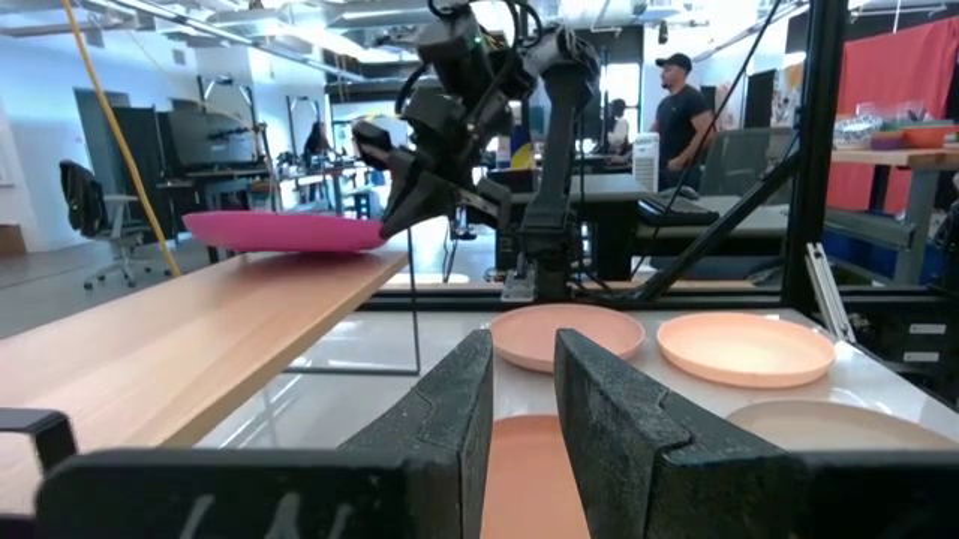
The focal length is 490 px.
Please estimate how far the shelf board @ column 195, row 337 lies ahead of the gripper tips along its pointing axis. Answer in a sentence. Projected onto the approach axis, the distance from the fingertips to the shelf board @ column 195, row 337 comes to 17.2 cm.
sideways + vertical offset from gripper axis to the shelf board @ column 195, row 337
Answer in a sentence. The sideways and vertical offset from the gripper's axis to the shelf board @ column 195, row 337 is 19.0 cm left and 8.4 cm down.
